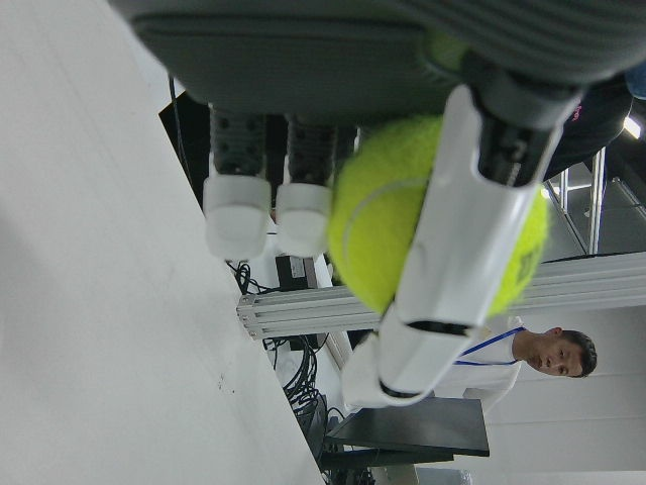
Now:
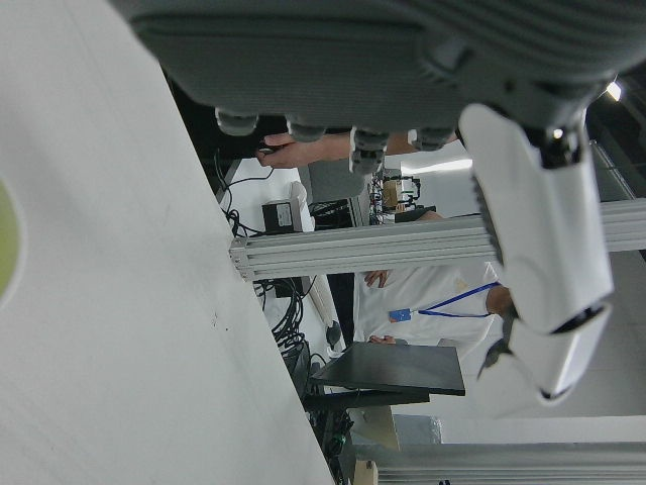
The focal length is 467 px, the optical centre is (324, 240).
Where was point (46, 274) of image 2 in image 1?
[40, 348]
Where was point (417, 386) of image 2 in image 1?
[439, 446]
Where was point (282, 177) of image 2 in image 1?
hidden
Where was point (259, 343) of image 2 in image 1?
[270, 403]
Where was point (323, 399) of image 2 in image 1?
[343, 456]
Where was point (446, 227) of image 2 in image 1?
hidden
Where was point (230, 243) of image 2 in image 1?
[238, 301]
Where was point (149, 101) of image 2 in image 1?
[155, 166]
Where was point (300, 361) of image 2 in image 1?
[316, 417]
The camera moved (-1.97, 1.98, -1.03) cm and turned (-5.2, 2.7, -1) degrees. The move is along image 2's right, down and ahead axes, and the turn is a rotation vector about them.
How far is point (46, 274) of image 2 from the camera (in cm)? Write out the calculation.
In image 1: (40, 348)
Lens distortion: small
Without the rotation = (40, 348) rotated by (5.2, -2.7, 1) degrees = (12, 302)
Disparity in x = 12 − 46 = -34 px
Pixels from centre = 12 − 324 = -312 px
Depth = (focal length × move right − pixels from centre × move ahead) ÷ disparity = (467 × (-1.97) − (-312) × (-1.03)) ÷ (-34) = (-919.99 − 321.36) ÷ (-34) = -1241.35 ÷ (-34) = 36.5 cm
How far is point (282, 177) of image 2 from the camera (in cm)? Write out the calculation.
In image 1: hidden, so can't triangulate
Depth by eye ≈ 125.5 cm
